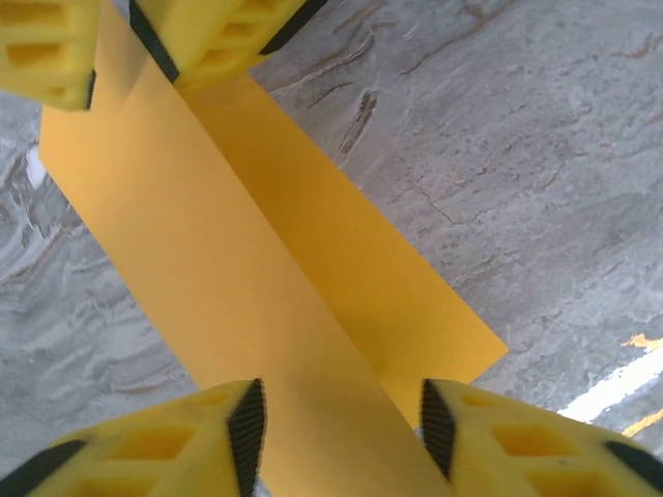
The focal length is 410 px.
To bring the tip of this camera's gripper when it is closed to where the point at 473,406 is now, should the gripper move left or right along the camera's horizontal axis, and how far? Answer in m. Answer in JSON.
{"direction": "right", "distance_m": 0.024}

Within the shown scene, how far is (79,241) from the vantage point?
177 mm

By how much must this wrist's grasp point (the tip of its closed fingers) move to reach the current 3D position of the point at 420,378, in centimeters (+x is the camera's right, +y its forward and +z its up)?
(2.7, 4.4, -0.8)

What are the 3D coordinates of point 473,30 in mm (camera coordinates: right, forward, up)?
(47, 137, 74)

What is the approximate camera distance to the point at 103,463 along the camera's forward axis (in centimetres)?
5.7

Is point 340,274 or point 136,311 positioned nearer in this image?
point 340,274

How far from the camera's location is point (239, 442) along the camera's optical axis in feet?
0.241

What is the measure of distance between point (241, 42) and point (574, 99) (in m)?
0.103

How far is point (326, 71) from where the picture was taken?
5.91 inches

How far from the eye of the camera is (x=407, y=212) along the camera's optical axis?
14.0 cm

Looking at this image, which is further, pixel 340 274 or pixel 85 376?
pixel 85 376

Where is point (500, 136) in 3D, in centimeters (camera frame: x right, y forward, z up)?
(5.4, 13.3, 3.7)

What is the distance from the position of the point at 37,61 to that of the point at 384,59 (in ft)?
0.344

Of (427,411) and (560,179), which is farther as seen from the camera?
(560,179)

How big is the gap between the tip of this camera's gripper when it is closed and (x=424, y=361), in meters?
0.052

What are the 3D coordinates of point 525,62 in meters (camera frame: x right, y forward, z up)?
(0.062, 0.132, 0.061)

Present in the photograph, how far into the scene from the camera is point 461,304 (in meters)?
0.134

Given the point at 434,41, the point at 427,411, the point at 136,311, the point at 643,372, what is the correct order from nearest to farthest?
the point at 427,411 → the point at 643,372 → the point at 434,41 → the point at 136,311

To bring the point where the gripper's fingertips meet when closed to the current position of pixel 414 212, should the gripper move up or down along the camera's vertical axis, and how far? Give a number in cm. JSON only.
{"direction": "up", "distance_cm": 4.7}

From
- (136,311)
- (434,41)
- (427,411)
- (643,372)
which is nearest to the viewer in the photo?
(427,411)

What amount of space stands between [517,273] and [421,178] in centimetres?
4.4

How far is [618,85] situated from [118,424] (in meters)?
0.159

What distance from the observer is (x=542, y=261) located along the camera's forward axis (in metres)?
0.128

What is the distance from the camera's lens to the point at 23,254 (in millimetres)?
185

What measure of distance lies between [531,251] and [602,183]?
0.029 m

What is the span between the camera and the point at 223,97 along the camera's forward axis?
0.527 feet

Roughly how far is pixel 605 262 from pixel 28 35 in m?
0.152
